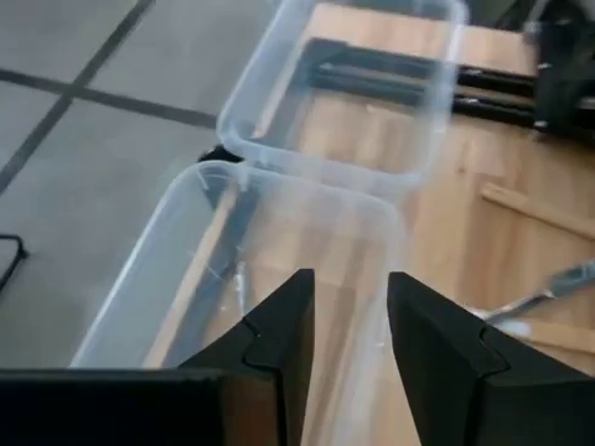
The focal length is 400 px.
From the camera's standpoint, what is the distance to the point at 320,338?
1.313ft

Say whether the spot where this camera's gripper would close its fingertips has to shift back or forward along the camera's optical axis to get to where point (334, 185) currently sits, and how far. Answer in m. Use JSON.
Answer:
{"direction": "forward", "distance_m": 0.203}

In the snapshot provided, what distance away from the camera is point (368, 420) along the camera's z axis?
36.1 centimetres

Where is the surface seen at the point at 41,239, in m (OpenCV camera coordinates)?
(-0.935, 0.062, 1.507)

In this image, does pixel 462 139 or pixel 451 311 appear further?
pixel 462 139

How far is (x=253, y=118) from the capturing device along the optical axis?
0.347 m

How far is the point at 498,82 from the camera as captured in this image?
507mm

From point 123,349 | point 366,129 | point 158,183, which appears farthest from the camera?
point 158,183

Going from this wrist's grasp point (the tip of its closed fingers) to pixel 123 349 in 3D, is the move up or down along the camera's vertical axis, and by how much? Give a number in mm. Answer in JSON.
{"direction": "down", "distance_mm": 71}

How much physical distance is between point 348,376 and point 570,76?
1.342 feet

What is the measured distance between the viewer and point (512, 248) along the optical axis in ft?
1.380

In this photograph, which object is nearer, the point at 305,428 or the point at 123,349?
the point at 123,349

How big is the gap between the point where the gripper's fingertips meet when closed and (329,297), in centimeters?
31.6

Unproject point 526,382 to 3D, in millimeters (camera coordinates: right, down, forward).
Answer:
(31, 22, 53)

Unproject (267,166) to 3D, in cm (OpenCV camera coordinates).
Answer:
(-2.4, -4.5, 32.5)

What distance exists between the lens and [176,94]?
1772 mm

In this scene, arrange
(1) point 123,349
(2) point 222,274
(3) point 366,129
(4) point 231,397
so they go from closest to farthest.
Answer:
(4) point 231,397
(1) point 123,349
(2) point 222,274
(3) point 366,129

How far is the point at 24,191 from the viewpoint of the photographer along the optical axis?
160.5cm

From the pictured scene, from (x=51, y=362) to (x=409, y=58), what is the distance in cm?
139.1

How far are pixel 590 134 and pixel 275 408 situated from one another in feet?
1.785

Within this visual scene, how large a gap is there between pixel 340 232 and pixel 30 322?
1357mm

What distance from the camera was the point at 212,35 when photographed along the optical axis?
1.932m

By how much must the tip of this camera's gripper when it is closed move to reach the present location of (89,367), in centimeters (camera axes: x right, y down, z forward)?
(-14.9, 7.3, 15.4)

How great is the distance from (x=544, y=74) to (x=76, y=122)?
179.0 cm

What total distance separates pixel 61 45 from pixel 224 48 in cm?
80.2

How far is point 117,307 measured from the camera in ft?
0.918

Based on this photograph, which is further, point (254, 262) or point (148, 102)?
point (148, 102)
